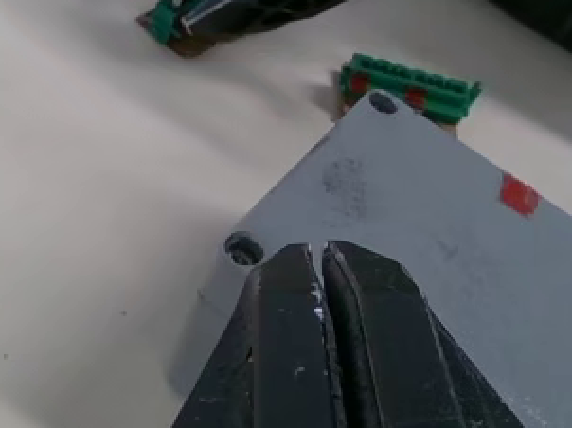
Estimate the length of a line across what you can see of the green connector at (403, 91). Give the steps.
True size: about 4.7 cm
Edge pixels: (339, 75), (467, 107)
Size in pixels = sqrt((467 - 339)^2 + (107 - 75)^2) = 132 px
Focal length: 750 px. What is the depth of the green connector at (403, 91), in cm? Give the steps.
Distance from the camera = focal length * true size / size in pixels = 750 * 4.7 / 132 = 26.7 cm
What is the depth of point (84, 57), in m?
0.254
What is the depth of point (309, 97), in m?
0.273
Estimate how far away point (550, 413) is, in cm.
14.0
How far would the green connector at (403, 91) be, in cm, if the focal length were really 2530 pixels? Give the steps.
Distance from the camera = focal length * true size / size in pixels = 2530 * 4.7 / 132 = 90.1 cm
